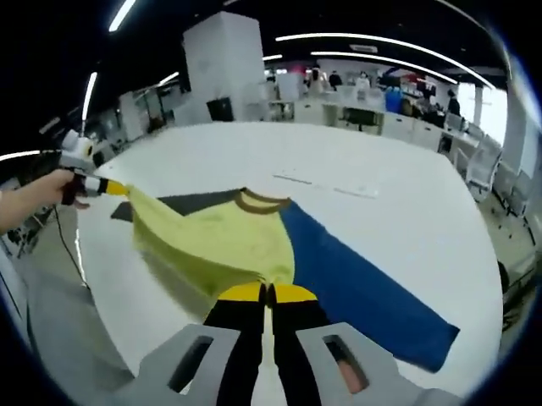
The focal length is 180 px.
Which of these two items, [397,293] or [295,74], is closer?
[397,293]

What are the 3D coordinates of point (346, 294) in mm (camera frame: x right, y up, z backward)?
(117, -136, -223)

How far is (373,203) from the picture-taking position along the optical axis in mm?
375

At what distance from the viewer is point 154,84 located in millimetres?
4029

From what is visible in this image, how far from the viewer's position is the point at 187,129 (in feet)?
4.376

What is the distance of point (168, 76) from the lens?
399.6 cm

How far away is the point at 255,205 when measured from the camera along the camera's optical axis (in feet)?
1.346

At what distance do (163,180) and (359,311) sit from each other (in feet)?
2.286

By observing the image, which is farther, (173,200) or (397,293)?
(173,200)

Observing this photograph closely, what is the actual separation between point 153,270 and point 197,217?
0.162 m

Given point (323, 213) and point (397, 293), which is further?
point (323, 213)

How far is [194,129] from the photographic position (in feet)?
4.191

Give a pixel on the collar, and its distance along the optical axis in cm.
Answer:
(262, 204), 41.0 cm

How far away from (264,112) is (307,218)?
3.170 m

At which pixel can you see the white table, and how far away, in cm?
[406, 220], 31.6 cm

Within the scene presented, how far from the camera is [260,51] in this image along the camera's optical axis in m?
2.525

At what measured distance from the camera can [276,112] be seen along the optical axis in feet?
9.997

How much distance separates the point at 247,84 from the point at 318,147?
2714mm

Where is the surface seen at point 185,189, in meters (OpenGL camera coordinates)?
(-0.254, 0.045, -0.517)
